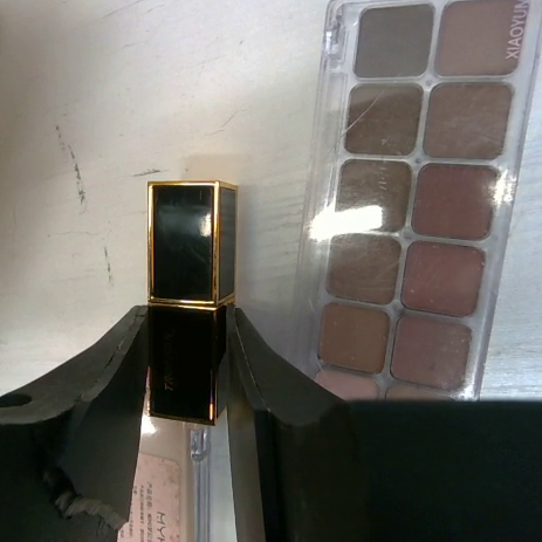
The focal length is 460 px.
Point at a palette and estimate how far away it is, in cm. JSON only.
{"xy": [424, 191], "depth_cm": 12.6}
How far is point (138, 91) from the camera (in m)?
0.165
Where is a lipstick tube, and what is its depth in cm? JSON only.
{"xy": [192, 241], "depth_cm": 13.5}
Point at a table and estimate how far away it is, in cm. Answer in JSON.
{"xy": [68, 121], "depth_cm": 18.0}
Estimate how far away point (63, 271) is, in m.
0.187
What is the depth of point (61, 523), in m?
0.066
